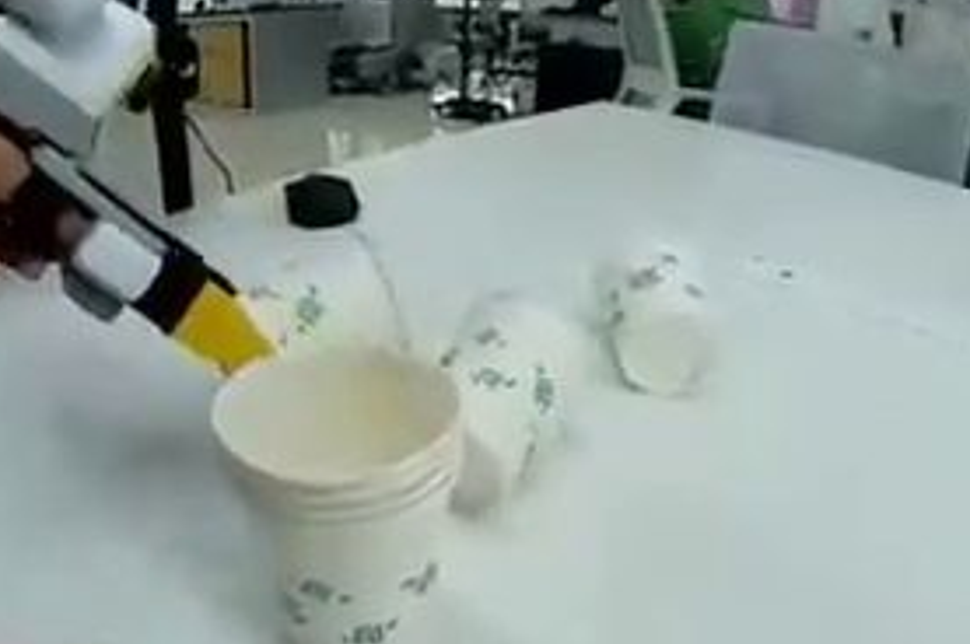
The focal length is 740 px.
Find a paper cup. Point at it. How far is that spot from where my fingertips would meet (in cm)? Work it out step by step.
Where the fingertips would meet: at (547, 615), depth ≈ 12.8 cm
Paper cup: at (649, 288), depth ≈ 40.2 cm
Ahead = object depth - fingertip depth = 40.2 - 12.8 = 27.4 cm
Right of the fingertips ≈ 7.9 cm
Down from the fingertips ≈ -6.9 cm
Straight-line distance = sqrt(ahead^2 + right^2 + down^2) = sqrt(27.4^2 + 7.9^2 + (-6.9)^2) = 29.3 cm
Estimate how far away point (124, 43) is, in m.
0.258
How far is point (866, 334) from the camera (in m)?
0.486
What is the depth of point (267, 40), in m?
4.583
